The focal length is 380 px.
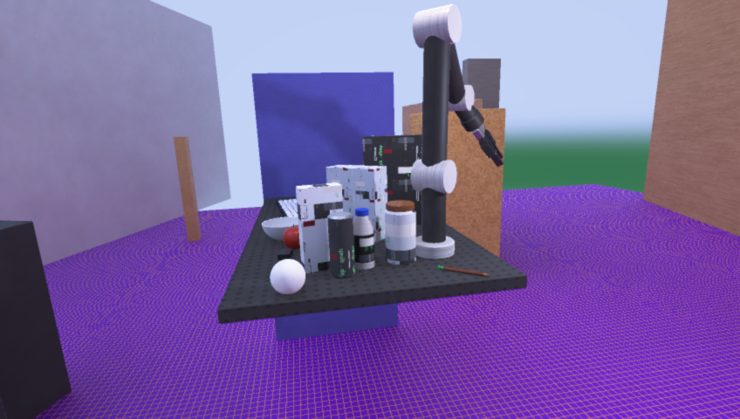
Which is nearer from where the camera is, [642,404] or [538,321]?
[642,404]

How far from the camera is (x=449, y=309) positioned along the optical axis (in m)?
2.185

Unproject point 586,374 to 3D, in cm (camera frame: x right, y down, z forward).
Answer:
(90.4, 69.0, 158.8)

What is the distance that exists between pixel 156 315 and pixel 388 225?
1978mm

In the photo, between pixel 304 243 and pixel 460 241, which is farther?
pixel 460 241

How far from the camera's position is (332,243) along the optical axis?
0.788 m

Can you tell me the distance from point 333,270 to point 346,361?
3.567 ft

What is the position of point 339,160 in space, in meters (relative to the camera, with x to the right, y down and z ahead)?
(-0.146, -0.232, 1.792)

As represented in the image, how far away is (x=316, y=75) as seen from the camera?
169.7cm

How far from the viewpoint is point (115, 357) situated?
1.824 meters

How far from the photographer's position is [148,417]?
1431 millimetres

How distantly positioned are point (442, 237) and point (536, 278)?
6.400 feet

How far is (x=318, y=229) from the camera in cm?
82.8

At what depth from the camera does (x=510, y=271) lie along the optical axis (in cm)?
81.3

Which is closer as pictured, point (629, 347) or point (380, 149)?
point (380, 149)

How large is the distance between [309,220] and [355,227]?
102mm

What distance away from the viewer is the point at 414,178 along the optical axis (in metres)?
0.887
